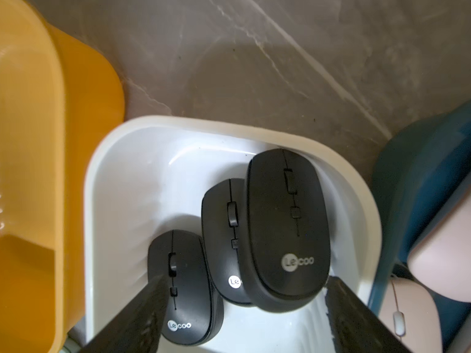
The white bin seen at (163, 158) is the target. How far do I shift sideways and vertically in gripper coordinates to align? Left by 2.4 inches; up by 0.8 inches
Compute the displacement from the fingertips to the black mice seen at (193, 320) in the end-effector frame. Left by 1.4 inches; down by 3.4 inches; forward by 1.3 inches
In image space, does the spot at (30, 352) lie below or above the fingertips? Below
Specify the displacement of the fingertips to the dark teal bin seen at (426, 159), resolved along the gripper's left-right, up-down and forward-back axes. Right by 3.1 inches; up by 2.1 inches; forward by 0.7 inches
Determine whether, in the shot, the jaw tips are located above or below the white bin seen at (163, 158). Below
